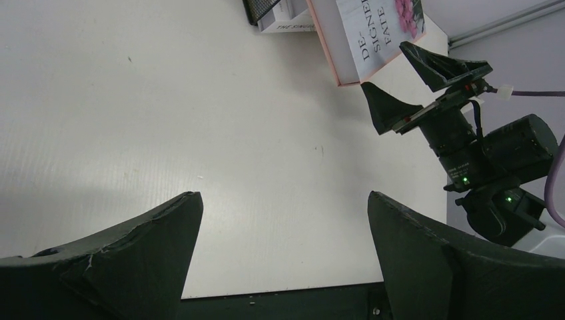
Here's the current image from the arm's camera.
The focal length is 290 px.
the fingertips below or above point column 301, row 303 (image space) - above
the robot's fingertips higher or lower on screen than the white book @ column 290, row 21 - lower
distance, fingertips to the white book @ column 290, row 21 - 34.5cm
